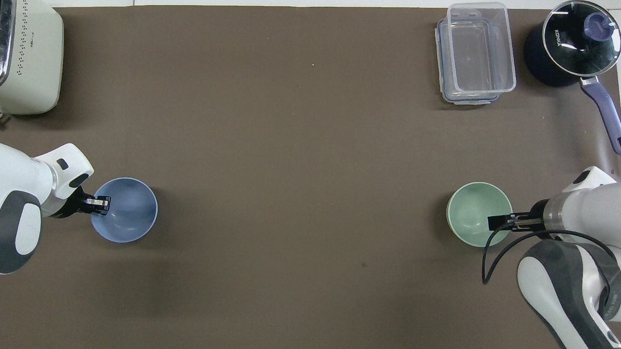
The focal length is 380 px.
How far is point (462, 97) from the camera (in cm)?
86.7
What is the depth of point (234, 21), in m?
0.89
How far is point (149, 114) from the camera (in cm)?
87.4
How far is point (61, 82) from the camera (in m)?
0.87
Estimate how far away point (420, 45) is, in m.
0.89
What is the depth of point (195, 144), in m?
0.87
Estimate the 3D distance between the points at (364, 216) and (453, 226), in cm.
19.2
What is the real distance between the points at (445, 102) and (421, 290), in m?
0.42
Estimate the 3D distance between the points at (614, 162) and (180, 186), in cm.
96.8
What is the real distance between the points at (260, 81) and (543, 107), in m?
0.65
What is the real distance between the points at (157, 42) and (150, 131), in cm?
20.9
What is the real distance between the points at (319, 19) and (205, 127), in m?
0.37
